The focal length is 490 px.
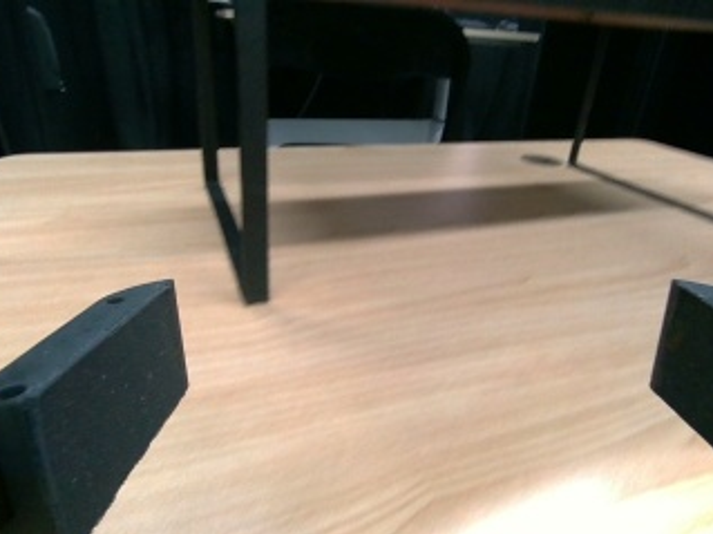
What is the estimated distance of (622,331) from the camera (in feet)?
0.827

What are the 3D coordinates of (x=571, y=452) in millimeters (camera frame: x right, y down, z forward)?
(80, 69, 178)

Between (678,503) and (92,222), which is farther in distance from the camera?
(92,222)

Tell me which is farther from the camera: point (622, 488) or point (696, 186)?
point (696, 186)

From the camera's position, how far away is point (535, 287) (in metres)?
0.291

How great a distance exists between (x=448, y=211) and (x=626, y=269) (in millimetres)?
140

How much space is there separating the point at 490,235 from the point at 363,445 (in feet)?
0.739

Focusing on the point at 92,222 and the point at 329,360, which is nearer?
the point at 329,360

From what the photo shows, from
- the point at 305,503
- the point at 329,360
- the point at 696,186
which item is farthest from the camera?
the point at 696,186

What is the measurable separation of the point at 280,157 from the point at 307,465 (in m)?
0.394

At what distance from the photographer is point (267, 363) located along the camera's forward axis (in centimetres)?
21.3

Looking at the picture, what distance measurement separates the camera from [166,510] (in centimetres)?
14.9

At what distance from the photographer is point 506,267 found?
312 mm

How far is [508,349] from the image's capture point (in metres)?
0.233

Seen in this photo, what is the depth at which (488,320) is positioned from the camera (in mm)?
254

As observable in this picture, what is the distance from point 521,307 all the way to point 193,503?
19.2 cm

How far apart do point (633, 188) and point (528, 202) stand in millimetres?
152

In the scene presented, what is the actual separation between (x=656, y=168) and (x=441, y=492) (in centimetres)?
58.1

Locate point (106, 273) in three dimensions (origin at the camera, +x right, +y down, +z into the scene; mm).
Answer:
(-139, 4, 272)

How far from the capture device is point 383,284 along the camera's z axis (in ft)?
0.923

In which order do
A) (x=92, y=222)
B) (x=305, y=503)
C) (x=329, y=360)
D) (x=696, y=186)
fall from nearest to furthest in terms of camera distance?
(x=305, y=503) → (x=329, y=360) → (x=92, y=222) → (x=696, y=186)

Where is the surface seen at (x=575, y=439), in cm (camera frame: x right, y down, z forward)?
(8.5, 6.6, 18.4)

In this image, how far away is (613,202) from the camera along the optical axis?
1.486ft
